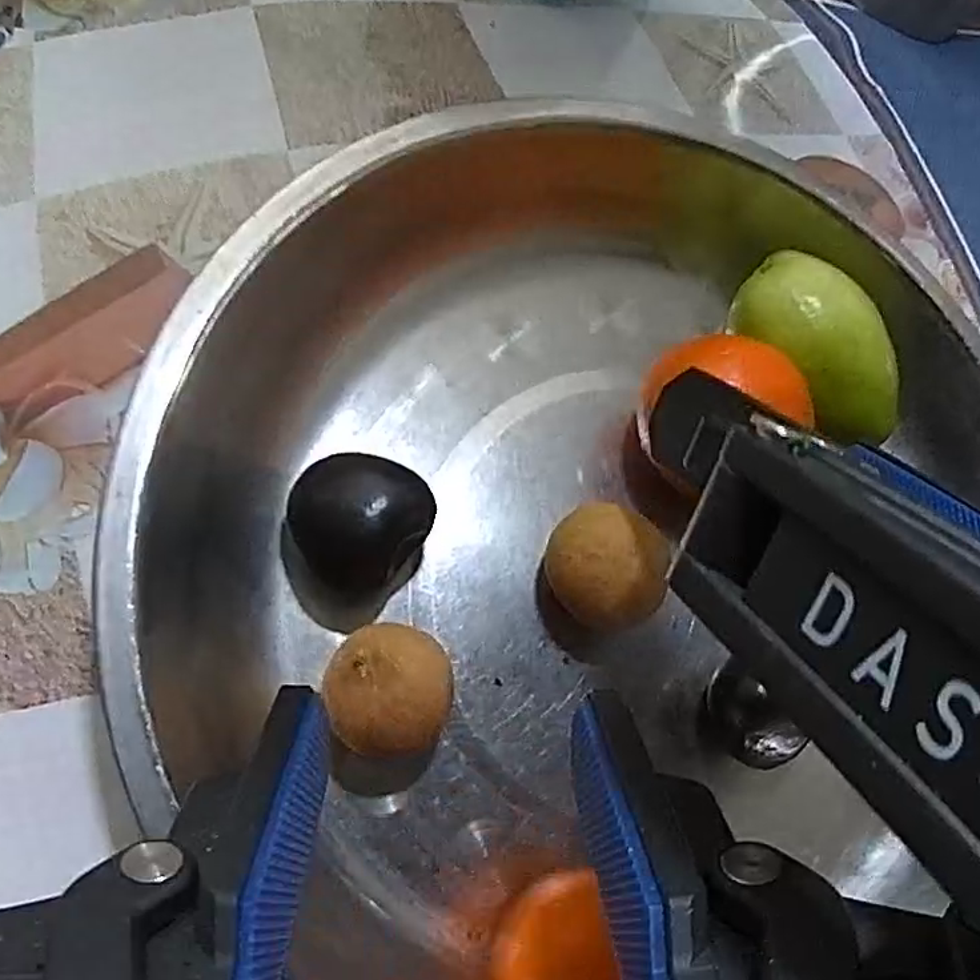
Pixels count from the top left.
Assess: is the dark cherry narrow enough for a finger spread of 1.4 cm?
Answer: Nope
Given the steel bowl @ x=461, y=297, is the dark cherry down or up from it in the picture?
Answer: Down
